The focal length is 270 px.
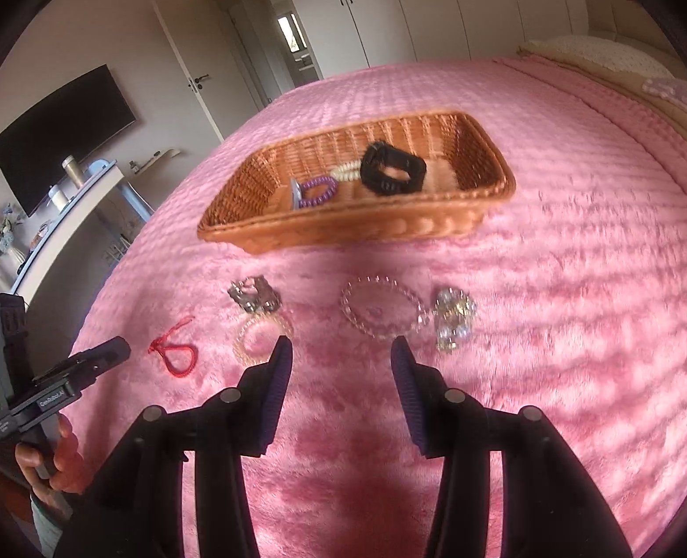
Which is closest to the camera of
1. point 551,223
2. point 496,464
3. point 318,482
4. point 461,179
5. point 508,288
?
point 496,464

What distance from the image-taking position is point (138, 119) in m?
1.213

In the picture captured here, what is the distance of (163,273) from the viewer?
32.4 centimetres

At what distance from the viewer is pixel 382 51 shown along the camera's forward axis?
4.623ft

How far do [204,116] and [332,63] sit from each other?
3.672 feet

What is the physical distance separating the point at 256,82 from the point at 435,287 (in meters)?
3.860

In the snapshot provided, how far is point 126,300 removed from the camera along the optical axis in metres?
0.321

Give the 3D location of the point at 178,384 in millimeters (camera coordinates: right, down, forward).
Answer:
(-147, 94, 196)

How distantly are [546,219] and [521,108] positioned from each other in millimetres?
376

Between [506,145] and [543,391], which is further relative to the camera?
[506,145]

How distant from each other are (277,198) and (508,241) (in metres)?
0.268

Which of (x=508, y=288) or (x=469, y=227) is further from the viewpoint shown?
(x=469, y=227)

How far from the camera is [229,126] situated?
2028 mm

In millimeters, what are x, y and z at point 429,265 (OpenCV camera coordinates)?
(68, -11, 208)

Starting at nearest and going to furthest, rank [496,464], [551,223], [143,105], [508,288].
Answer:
[496,464] < [508,288] < [551,223] < [143,105]

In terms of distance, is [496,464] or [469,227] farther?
[469,227]

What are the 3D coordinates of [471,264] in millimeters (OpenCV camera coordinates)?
(101, -12, 197)

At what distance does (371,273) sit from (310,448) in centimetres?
14.0

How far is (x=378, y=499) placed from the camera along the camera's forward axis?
11.2 cm

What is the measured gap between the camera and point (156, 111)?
1.335 meters

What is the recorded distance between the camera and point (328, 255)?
24.7 cm

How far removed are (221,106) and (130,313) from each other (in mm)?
2380

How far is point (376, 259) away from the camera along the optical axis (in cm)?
22.7
